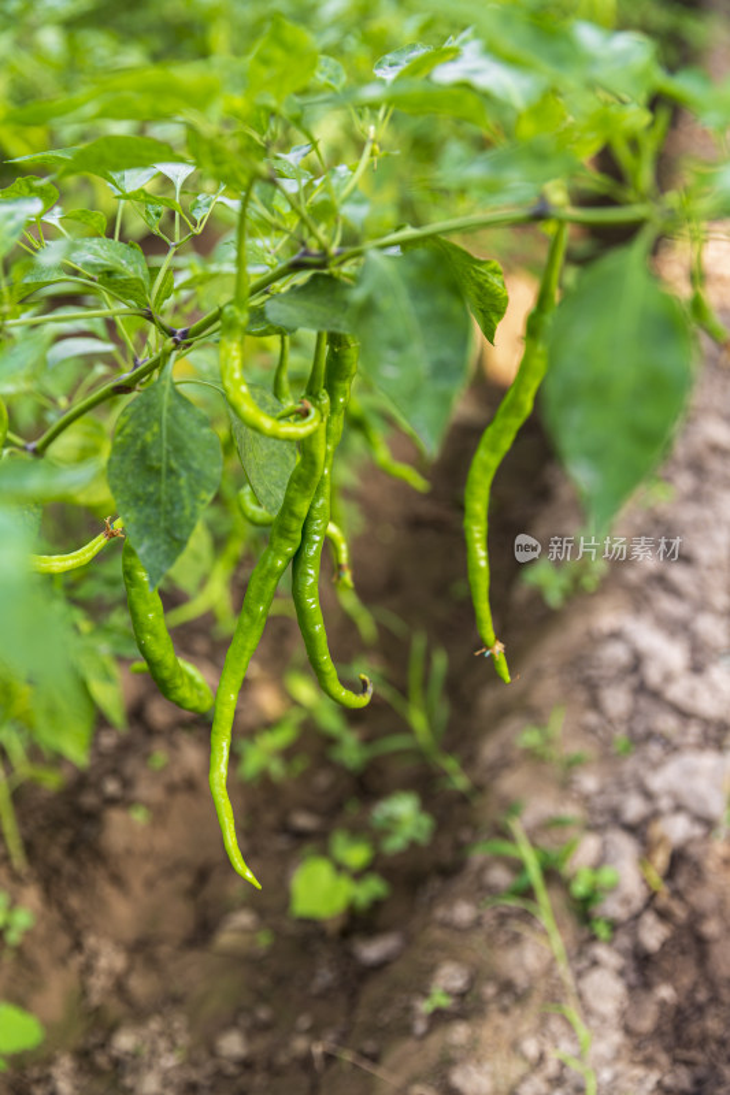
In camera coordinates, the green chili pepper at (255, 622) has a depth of 41.0 cm.
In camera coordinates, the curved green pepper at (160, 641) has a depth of 41.1 cm.
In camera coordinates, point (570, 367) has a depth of 28.8 cm.
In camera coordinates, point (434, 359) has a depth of 31.0 cm.
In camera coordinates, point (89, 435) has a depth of 55.7 cm.
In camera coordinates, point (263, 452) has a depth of 38.2 cm.
